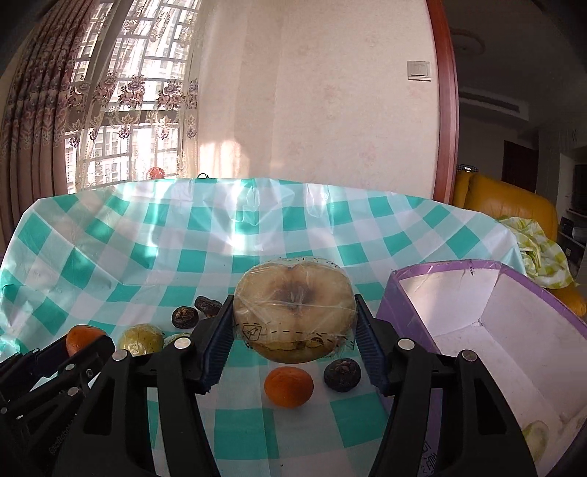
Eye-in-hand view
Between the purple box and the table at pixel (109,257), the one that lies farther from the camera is the table.
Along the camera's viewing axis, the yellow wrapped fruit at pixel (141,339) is 20.3 cm out.
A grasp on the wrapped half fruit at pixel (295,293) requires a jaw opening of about 5.7 cm.
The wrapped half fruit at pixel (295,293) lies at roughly 10.5 cm from the camera.
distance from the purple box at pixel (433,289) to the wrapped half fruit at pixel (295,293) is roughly 22.8 cm
